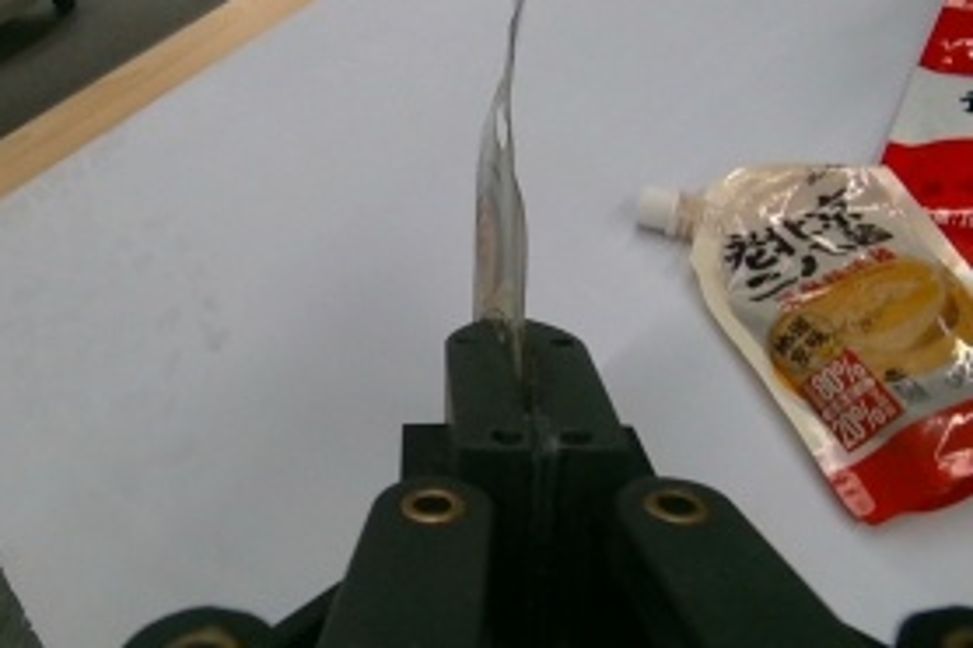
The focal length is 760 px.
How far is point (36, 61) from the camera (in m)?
1.641
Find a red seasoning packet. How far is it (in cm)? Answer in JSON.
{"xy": [932, 404], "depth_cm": 24.7}
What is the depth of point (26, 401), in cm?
34.1
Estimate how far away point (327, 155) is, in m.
0.403
